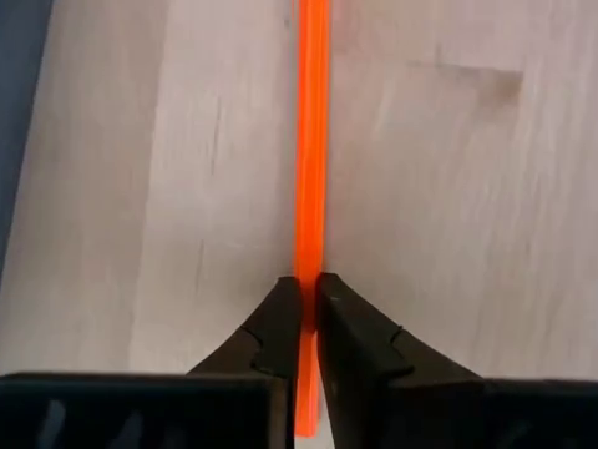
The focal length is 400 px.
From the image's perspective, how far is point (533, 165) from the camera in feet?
0.334

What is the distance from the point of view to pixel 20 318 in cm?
11.2

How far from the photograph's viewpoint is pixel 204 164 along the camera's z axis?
4.15 inches

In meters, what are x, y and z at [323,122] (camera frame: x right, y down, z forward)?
(0.006, -0.025, 0.101)

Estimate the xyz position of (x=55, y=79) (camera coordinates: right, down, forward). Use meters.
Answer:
(-0.067, -0.040, 0.105)

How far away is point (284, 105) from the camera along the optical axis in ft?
0.336

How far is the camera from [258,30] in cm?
10.1

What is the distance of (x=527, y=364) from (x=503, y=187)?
45 mm

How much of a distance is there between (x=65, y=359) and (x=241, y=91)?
0.301 feet

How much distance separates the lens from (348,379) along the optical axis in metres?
0.075

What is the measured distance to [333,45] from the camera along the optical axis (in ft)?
0.331

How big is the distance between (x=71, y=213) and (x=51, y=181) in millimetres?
11

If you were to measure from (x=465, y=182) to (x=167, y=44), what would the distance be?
0.275 feet

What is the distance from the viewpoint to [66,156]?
0.107m
